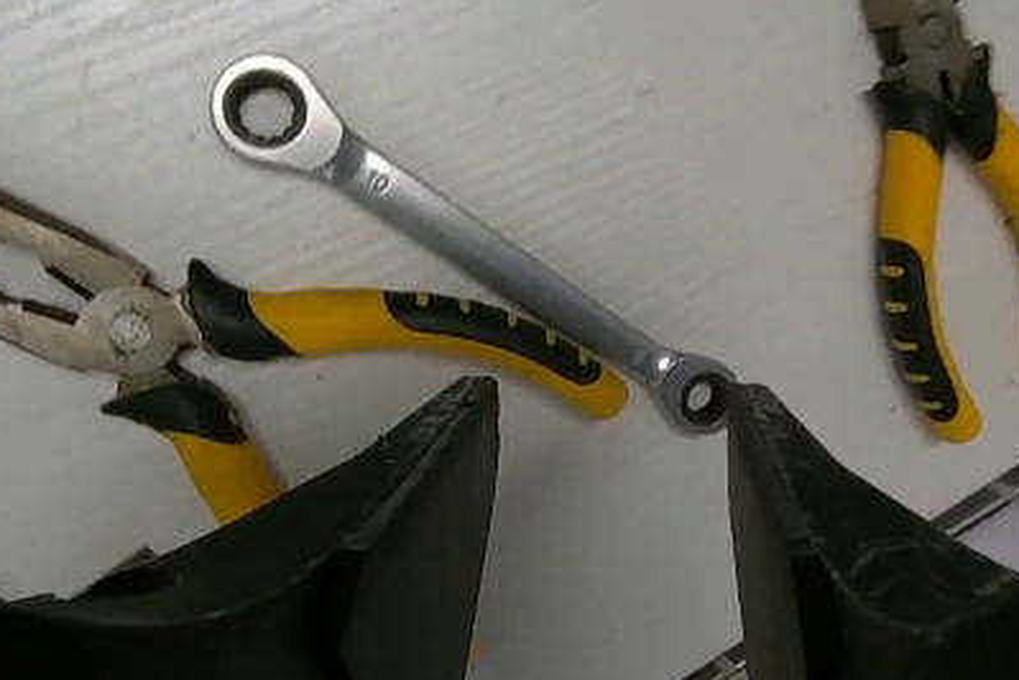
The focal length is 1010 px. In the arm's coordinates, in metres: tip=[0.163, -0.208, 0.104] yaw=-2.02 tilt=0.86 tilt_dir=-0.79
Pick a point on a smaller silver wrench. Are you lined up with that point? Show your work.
Smaller silver wrench: pixel (448, 236)
Spot straight below the gripper: (500, 338)
Error right in the image ≈ -0.009 m
Error up in the image ≈ 0.021 m
Image right, in the arm's axes = (cos(yaw), sin(yaw)) = (cos(-2.02), sin(-2.02)) = (-0.434, -0.901)
Image up, in the arm's axes = (-sin(yaw), cos(yaw)) = (0.901, -0.434)
Move = error right × image right + error up × image up = -0.009 × (-0.434, -0.901) + 0.021 × (0.901, -0.434) = (0.023, -0.001) m
New position = tip + move = (0.163, -0.208) + (0.023, -0.001) = (0.186, -0.209) m
Distance to move = √(0.023² + (-0.001)²) = 0.023 m
Lined up (within 0.02 m)? 0.023 ≥ 0.02, so no
